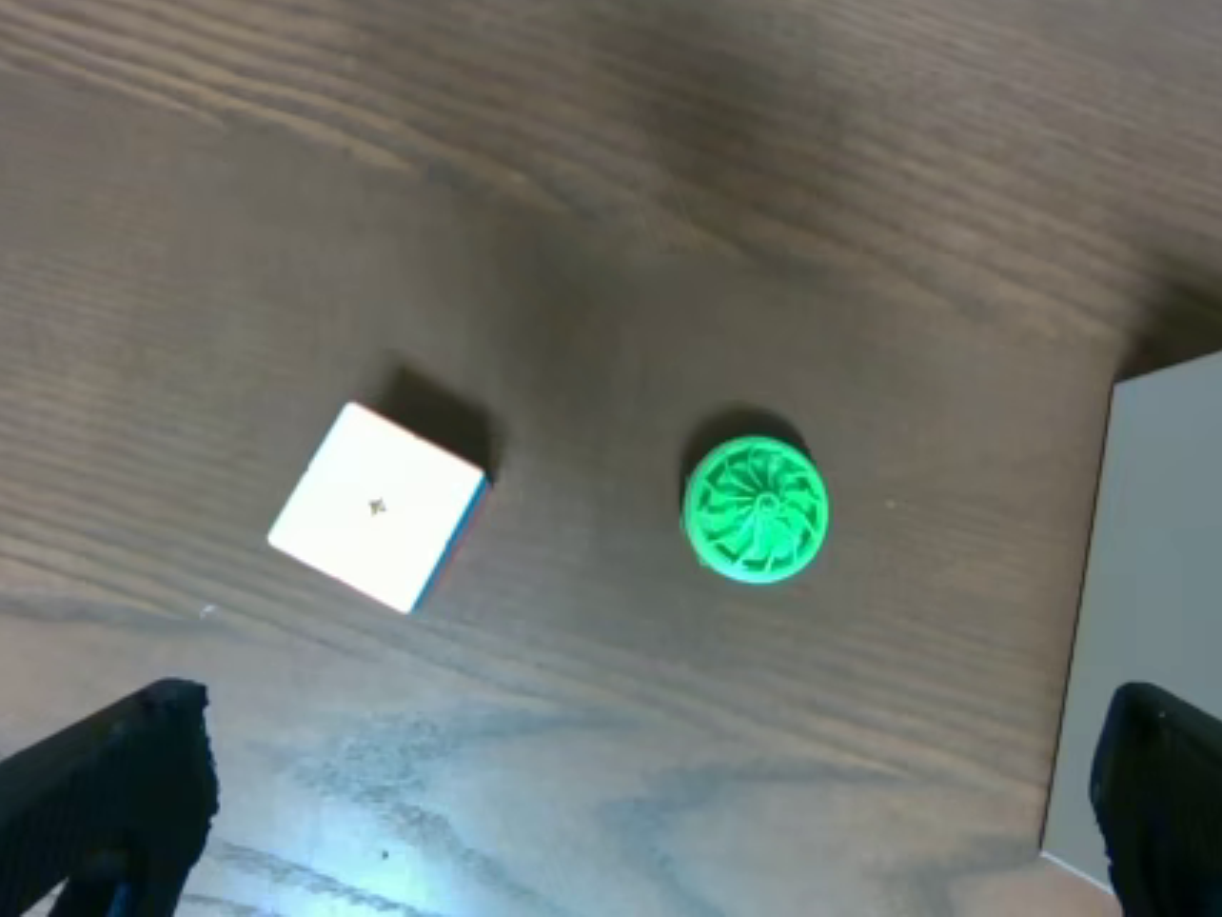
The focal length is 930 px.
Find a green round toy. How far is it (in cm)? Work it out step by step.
Position in the image: (758, 504)
Opposite edges: (683, 509), (826, 509)
Apparent size = 826 - 683 = 143 px
Physical size ≈ 5.1 cm
Depth = focal length * physical size / apparent size = 930 * 5.1 / 143 = 33.2 cm
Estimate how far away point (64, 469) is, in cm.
32.7
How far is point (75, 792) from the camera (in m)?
0.075
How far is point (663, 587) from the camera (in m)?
0.346
